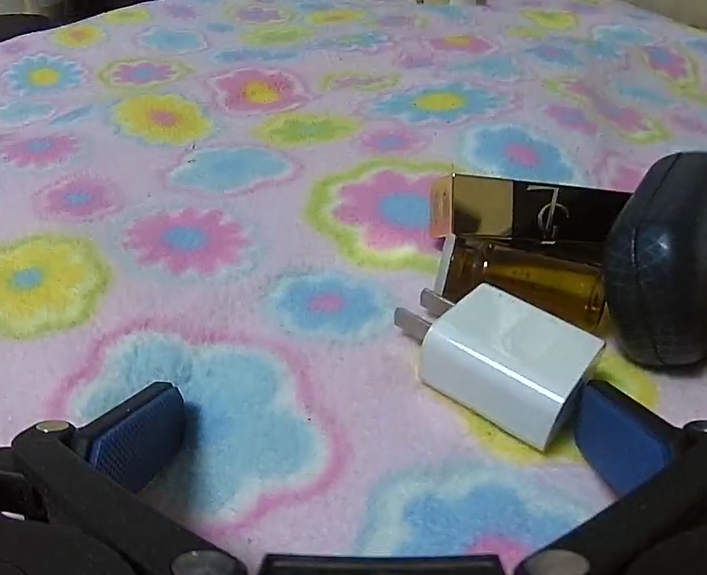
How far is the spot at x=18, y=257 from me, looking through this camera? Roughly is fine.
19 cm
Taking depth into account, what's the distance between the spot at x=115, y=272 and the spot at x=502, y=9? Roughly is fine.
51 cm
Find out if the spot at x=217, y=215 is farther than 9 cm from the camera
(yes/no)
Yes
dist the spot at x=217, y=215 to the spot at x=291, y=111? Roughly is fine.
12 cm
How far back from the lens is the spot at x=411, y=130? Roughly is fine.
28 cm
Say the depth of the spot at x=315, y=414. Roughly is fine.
15 cm
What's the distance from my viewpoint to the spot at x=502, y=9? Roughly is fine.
55 cm
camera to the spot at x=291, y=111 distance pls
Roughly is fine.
31 cm
